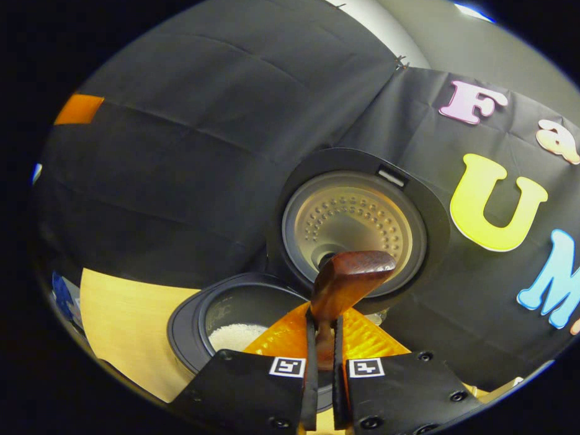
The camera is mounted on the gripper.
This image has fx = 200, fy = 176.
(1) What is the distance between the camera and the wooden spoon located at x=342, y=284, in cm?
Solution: 7.6 cm
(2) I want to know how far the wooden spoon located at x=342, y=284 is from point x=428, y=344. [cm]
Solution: 69.0 cm
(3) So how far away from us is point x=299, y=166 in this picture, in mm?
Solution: 221 mm
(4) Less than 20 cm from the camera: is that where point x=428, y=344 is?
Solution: No
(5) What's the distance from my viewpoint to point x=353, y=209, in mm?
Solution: 220 mm
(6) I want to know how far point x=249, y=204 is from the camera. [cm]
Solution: 87.5 cm
